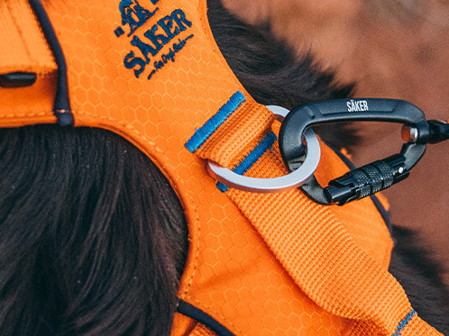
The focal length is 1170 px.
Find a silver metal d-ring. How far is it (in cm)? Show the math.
Pixel: (276, 180)
Endpoints: (224, 184), (321, 151)
Apparent span = √((321 - 224)² + (184 - 151)²) = 102 px
Real span ≈ 4.0 cm
Distance = focal length × real span / apparent span = 1170 × 4.0 / 102 = 45.9 cm
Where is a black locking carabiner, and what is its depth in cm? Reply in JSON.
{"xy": [370, 170], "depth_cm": 48.0}
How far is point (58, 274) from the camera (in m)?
0.452
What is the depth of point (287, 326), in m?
0.455
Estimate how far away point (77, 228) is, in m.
0.454
